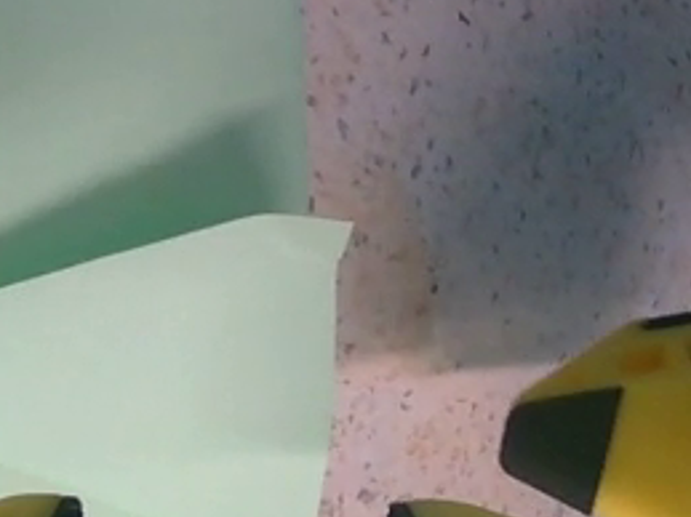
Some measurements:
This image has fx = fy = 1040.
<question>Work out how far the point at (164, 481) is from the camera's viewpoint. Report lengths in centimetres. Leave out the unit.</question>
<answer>17.6</answer>
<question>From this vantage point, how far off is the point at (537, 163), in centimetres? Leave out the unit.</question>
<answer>23.3</answer>
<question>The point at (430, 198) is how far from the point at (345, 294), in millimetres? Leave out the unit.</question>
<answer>27</answer>
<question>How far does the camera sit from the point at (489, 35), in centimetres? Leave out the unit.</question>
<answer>20.9</answer>
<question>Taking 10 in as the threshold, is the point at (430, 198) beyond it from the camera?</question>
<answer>no</answer>
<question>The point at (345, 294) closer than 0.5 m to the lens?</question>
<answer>yes</answer>
